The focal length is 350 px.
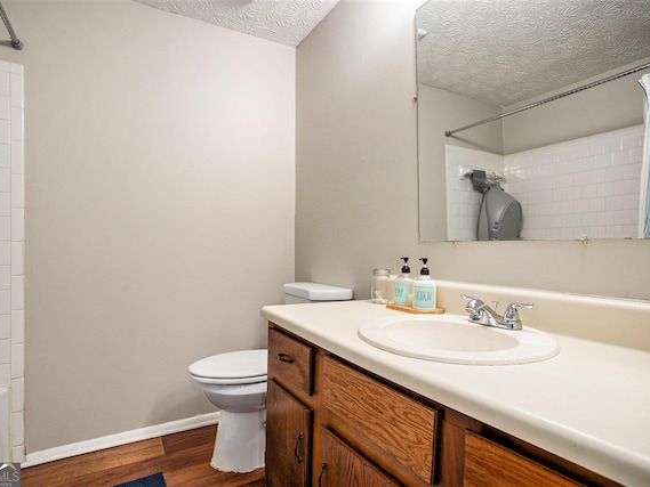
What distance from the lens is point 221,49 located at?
2.05 m

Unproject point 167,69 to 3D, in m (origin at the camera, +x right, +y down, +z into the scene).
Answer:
(-0.86, -0.96, 1.90)

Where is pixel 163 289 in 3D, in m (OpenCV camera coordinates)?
(-0.88, 0.25, 1.88)

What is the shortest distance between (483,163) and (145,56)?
1779mm

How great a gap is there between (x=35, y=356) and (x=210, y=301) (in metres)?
0.83

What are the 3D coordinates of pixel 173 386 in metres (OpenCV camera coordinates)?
(-0.84, 0.78, 1.91)

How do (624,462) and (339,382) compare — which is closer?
(624,462)

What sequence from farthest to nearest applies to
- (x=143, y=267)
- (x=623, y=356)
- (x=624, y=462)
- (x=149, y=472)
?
1. (x=143, y=267)
2. (x=149, y=472)
3. (x=623, y=356)
4. (x=624, y=462)

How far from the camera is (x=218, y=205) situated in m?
2.04

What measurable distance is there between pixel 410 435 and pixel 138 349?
5.37 feet

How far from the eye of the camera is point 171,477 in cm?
152

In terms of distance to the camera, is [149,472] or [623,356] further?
[149,472]

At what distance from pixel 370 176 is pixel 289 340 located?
879 mm

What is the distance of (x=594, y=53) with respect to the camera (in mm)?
931

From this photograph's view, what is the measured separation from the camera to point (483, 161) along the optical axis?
1190 mm

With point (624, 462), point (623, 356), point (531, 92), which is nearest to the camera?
point (624, 462)

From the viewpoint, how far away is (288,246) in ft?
7.44

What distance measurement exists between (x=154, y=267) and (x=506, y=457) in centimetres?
180

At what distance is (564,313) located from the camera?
910 mm

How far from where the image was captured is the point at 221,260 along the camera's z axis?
204 centimetres

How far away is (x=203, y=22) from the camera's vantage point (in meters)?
2.00

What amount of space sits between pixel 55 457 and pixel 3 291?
2.69 feet

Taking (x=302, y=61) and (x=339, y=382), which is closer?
(x=339, y=382)
